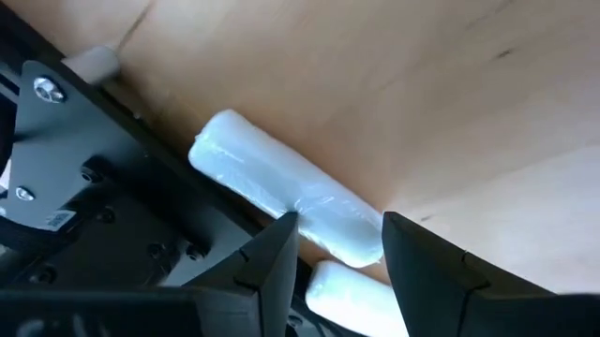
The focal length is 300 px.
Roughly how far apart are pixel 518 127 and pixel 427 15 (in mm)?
42

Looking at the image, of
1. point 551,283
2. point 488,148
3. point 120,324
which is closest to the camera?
point 120,324

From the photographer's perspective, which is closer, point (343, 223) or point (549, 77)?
point (549, 77)

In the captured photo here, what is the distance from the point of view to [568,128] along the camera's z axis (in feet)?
0.27

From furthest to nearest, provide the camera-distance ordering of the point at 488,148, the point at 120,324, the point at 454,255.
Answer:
1. the point at 488,148
2. the point at 454,255
3. the point at 120,324

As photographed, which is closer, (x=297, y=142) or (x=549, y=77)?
(x=549, y=77)

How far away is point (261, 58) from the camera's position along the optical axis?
0.10 meters

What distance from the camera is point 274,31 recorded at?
9.0 cm

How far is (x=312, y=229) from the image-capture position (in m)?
0.11

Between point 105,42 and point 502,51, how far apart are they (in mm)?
130

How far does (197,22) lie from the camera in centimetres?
9.6

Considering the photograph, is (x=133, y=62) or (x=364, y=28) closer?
(x=364, y=28)

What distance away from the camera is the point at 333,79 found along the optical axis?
0.309 feet

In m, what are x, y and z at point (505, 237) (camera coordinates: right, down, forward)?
(0.076, 0.025, 0.113)

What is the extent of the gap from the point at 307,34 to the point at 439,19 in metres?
0.04

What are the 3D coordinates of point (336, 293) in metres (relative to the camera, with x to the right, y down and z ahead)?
(0.016, 0.058, 0.145)

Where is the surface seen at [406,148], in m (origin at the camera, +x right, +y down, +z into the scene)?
(0.035, -0.008, 0.101)

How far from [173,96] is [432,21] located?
94 mm

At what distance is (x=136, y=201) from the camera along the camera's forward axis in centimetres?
11.8

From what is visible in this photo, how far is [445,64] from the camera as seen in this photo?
8.2cm

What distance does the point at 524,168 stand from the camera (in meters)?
0.09

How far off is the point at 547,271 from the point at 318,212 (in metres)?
0.09
